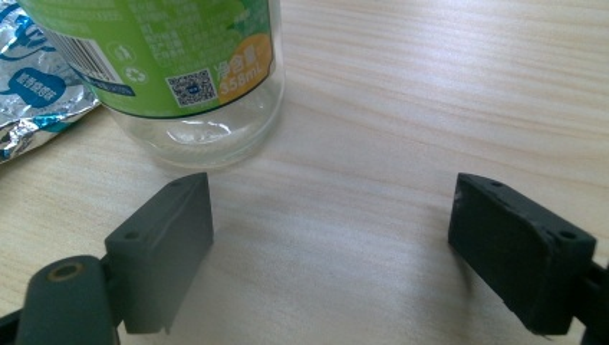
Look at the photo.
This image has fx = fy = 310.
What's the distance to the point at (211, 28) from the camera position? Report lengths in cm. 6.8 cm
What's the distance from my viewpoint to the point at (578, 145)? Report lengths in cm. 12.3 cm
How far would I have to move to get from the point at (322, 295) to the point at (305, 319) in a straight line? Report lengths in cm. 0.9 cm
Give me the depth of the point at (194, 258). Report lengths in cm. 8.0 cm
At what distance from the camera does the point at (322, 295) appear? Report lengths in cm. 9.6 cm
